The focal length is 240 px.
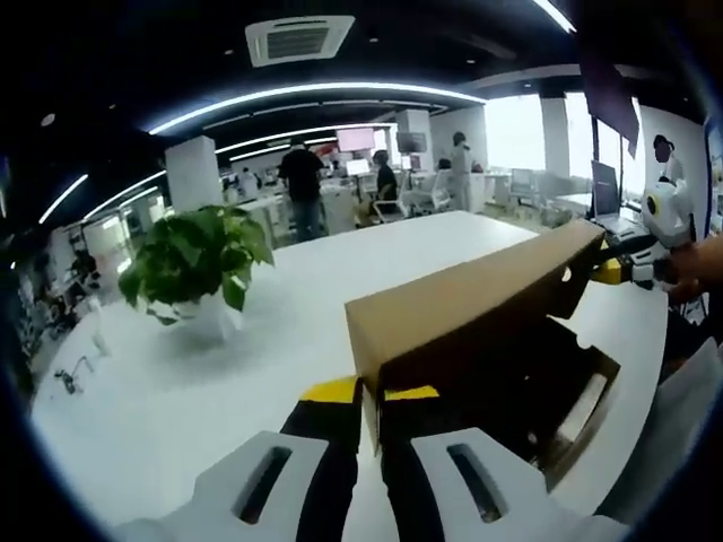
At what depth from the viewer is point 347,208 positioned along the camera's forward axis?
10.304 feet

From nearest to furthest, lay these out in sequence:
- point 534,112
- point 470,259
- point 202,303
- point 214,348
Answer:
point 202,303, point 214,348, point 470,259, point 534,112

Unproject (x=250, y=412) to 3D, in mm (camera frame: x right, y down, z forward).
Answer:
(-189, 225, 290)

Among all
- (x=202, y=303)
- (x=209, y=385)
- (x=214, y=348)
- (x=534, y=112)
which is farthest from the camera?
(x=534, y=112)

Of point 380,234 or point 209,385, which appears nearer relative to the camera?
point 209,385

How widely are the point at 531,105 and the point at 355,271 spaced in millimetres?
5576

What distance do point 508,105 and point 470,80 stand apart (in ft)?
3.48

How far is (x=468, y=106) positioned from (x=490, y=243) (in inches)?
243.47

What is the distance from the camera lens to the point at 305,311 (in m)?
0.54

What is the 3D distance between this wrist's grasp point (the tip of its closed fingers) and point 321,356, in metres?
0.31

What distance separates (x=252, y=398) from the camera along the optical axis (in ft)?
1.04

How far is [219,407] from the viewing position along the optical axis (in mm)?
292

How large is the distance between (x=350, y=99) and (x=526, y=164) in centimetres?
417.2

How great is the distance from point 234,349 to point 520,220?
440.2 cm

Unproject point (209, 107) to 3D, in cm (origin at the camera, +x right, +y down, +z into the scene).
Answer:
(-262.6, -263.1, 253.7)

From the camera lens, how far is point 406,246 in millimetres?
844

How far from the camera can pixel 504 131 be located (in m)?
4.17

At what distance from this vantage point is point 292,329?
48.4 cm

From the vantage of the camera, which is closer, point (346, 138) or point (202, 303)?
point (202, 303)

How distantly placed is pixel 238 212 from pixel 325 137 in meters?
6.57

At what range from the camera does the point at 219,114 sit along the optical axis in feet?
10.82

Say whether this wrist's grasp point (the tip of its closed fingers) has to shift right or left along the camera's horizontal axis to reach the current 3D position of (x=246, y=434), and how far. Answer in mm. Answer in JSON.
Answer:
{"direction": "left", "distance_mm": 179}

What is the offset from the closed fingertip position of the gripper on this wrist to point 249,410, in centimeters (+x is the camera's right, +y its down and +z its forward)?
(-19.0, 17.3, 16.9)

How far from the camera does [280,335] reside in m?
0.46

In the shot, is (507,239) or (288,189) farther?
(288,189)

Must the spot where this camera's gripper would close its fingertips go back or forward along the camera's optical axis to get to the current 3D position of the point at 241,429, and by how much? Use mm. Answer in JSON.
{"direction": "forward", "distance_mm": 134}

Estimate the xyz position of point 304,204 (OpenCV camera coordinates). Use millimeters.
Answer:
(-787, -764, 2693)
